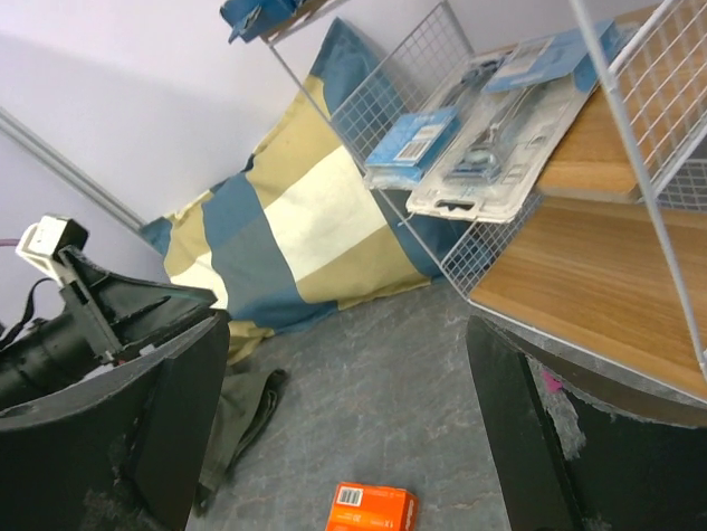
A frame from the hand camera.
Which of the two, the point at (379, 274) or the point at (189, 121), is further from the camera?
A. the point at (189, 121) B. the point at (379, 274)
A
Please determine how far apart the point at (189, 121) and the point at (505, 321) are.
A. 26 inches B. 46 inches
A
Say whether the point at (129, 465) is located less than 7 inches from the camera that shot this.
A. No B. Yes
B
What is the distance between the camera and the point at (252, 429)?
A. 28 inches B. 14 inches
A
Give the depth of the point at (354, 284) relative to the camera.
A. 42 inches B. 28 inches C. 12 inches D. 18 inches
B
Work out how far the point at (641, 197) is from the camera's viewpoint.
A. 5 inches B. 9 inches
B
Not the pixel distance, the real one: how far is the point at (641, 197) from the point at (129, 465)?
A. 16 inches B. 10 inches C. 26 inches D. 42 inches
B
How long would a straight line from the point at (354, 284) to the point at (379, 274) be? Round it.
2 inches.
